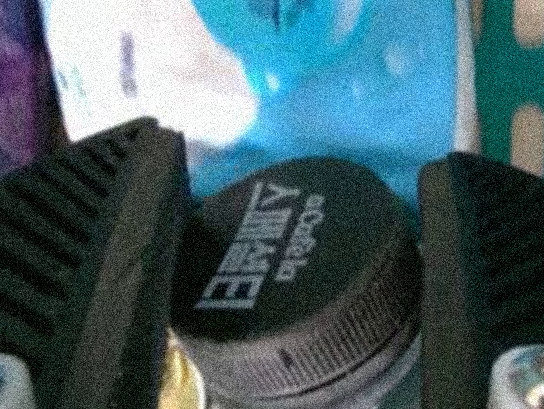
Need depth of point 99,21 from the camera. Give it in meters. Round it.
0.16 m
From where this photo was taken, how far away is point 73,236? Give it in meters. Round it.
0.10 m
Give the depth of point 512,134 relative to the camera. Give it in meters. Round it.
0.20 m
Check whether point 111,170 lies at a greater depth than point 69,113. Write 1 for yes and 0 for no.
0
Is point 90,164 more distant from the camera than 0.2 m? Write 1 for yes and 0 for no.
0
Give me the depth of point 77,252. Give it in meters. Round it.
0.10 m
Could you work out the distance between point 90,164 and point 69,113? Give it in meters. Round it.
0.06 m
